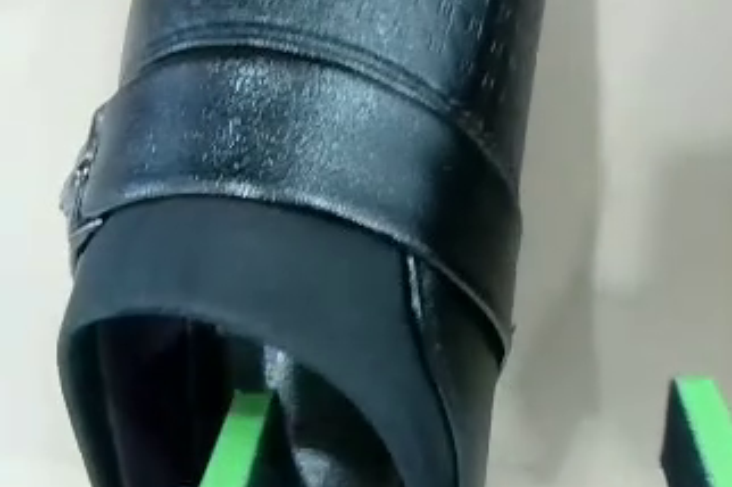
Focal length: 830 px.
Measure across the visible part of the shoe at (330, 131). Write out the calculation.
Actual size: about 6.9 cm
Edge pixels: (106, 107), (521, 153)
Size in pixels = sqrt((521 - 106)^2 + (153 - 107)^2) = 418 px
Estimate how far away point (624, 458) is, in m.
0.202
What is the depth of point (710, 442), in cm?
11.4
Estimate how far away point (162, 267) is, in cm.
10.6
